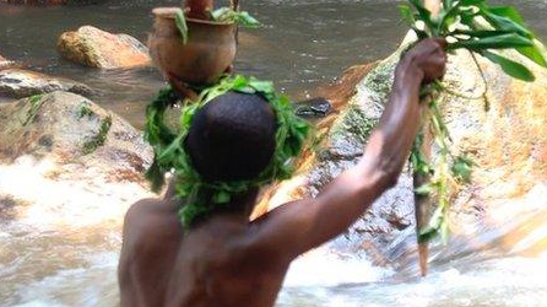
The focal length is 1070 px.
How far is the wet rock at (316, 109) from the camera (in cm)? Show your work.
Endpoints: (295, 111), (332, 105)
Physical size ≈ 28.2 cm
Apparent size = √((332 − 295)² + (111 − 105)²) = 37 px
Distance = focal length × physical size ÷ apparent size = 1070 × 28.2 ÷ 37 = 815.5 cm
